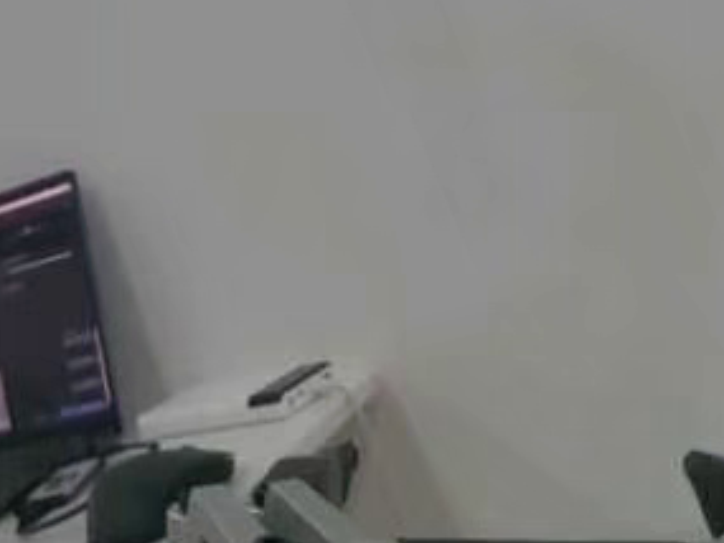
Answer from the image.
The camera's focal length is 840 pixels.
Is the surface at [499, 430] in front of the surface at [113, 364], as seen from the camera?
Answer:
Yes.
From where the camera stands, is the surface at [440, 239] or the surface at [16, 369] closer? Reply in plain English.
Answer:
The surface at [440, 239] is nearer the lens.
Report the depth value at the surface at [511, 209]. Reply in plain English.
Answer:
69.2 centimeters.
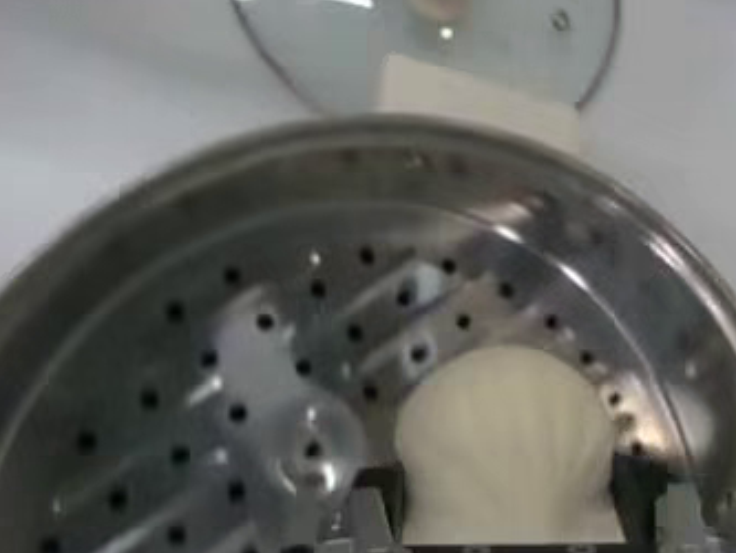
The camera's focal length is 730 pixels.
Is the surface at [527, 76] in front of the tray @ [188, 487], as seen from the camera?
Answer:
No.
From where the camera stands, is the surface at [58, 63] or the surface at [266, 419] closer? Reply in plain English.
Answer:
The surface at [266, 419] is nearer the lens.
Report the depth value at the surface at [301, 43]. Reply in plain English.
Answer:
48.6 centimeters.
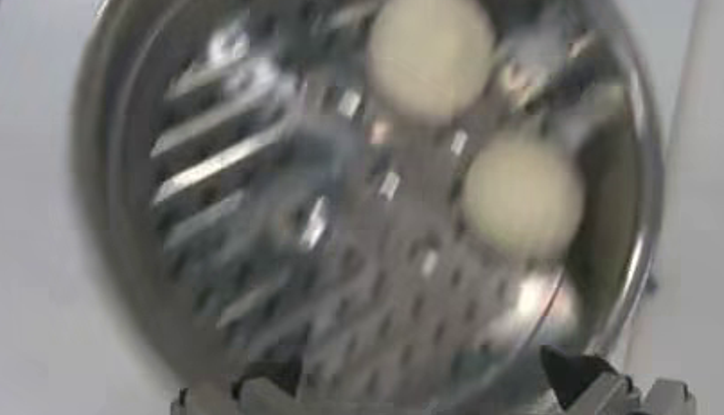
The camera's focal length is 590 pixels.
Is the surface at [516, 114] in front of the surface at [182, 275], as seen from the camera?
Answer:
No.
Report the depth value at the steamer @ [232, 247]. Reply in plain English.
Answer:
33.0 centimeters.
